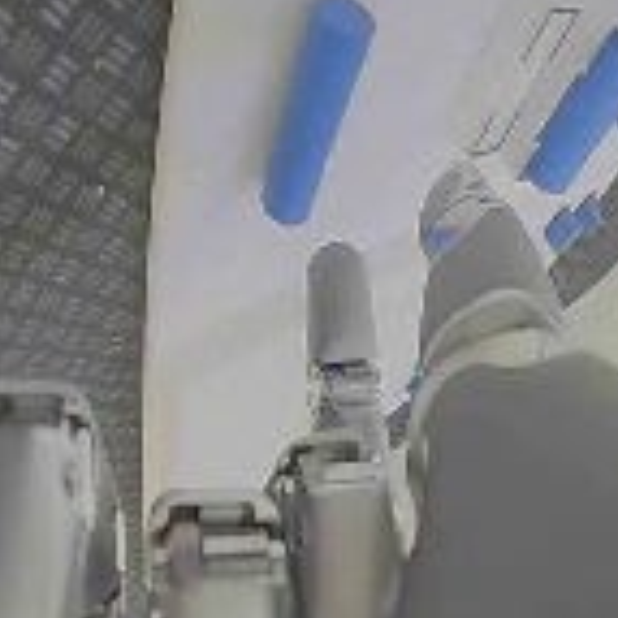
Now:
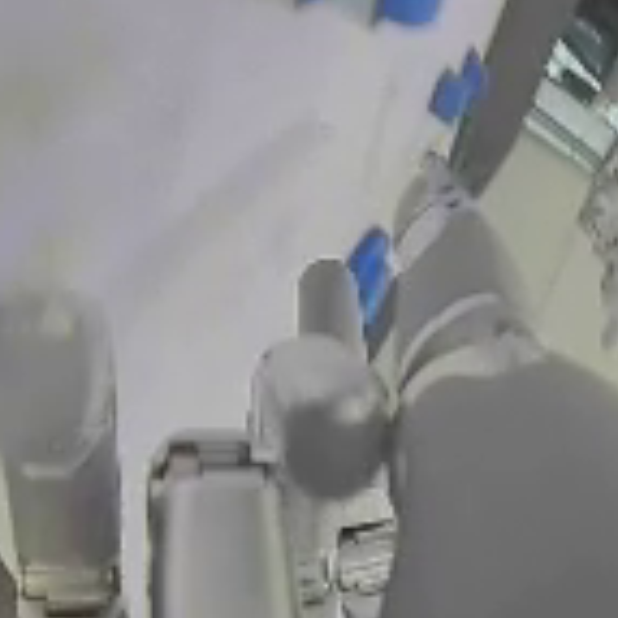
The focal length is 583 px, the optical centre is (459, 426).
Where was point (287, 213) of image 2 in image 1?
[415, 283]
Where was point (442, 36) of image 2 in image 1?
[568, 194]
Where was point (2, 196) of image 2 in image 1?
[250, 218]
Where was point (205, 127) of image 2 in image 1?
[382, 212]
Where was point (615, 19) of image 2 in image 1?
out of view
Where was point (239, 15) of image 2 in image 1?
[428, 147]
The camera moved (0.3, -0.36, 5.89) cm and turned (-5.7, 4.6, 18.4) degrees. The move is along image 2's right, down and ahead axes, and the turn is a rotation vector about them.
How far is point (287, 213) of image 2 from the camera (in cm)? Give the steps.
Match in image 1: (415, 283)
Lens distortion: too large to triangulate
Depth by eye ~ 23.1 cm
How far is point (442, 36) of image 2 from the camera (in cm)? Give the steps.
Match in image 1: (568, 194)
Lens distortion: too large to triangulate
Depth by eye ~ 27.9 cm
